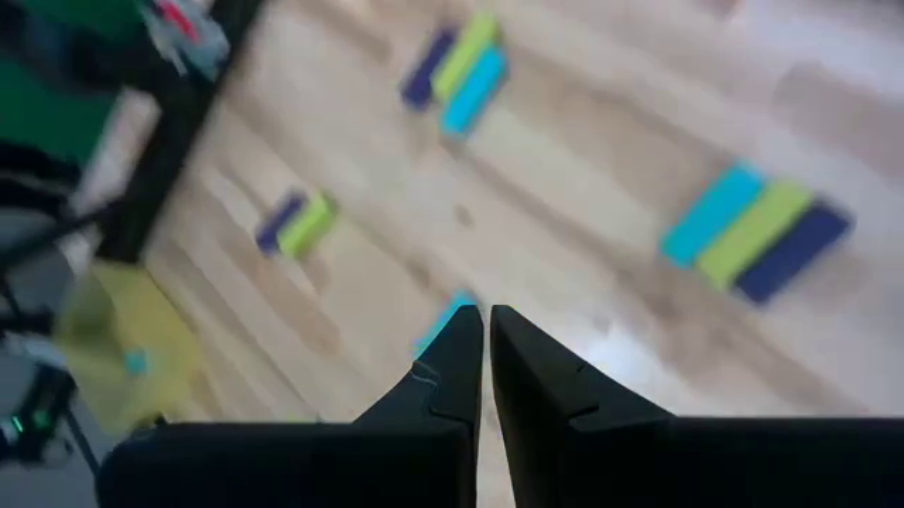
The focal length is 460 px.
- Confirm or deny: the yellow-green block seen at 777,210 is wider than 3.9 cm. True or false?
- false
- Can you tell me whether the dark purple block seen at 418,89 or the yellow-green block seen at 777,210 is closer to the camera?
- the yellow-green block
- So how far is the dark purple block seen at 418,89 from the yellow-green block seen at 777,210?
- about 29.7 cm
